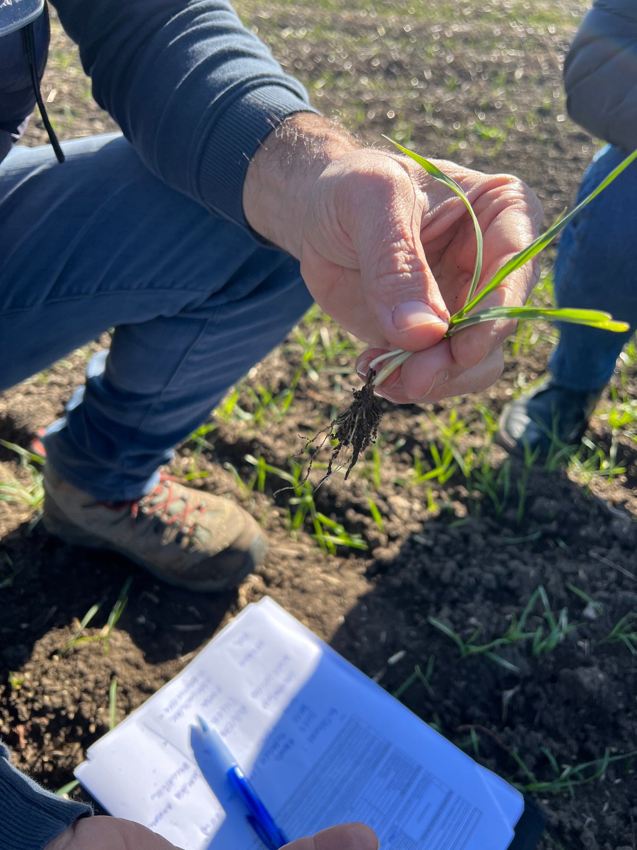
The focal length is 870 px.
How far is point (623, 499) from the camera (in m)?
1.107
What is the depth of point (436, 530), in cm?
106.6
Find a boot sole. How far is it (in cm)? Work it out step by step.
Location: (103, 546)
Opposite edges: (43, 525), (247, 574)
Size in the image = √((247 − 43)² + (574 − 525)²) = 210 px
Real size ≈ 23.9 cm
Depth = focal length × real size ÷ size in the image = 870 × 23.9 ÷ 210 = 99.0 cm
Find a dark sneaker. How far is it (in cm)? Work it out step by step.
Location: (162, 531)
Opposite edges: (44, 504), (263, 555)
Size in the image = √((263 − 44)² + (555 − 504)²) = 225 px
Real size ≈ 25.4 cm
Depth = focal length × real size ÷ size in the image = 870 × 25.4 ÷ 225 = 98.2 cm
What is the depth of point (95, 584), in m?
0.994
